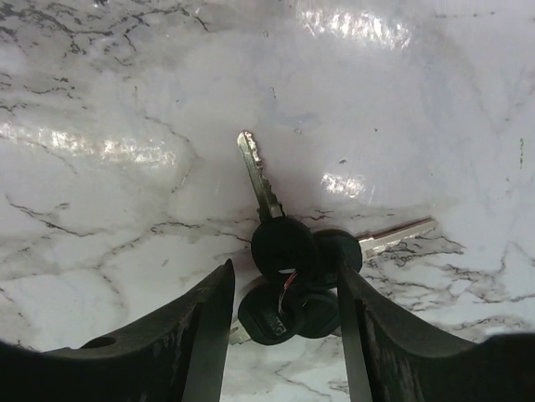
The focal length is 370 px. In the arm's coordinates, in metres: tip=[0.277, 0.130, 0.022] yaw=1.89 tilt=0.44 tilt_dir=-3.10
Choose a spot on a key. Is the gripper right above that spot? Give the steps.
Key: at (261, 323)
Going straight down, the gripper lands at: (284, 270)
Offset right in the picture ≈ -0.010 m
Offset up in the picture ≈ -0.025 m
Picture right, in the arm's axes = (cos(yaw), sin(yaw)) = (cos(1.89), sin(1.89)) = (-0.314, 0.949)
Picture up, in the arm's axes = (-sin(yaw), cos(yaw)) = (-0.949, -0.314)
Move = offset right × picture right + offset up × picture up = -0.010 × (-0.314, 0.949) + (-0.025) × (-0.949, -0.314) = (0.027, -0.002) m
Target = tip + move = (0.277, 0.130) + (0.027, -0.002) = (0.304, 0.128) m
Length of the move = √(0.027² + (-0.002)²) = 0.027 m
Lined up (within 0.02 m)? 0.027 ≥ 0.02, so no
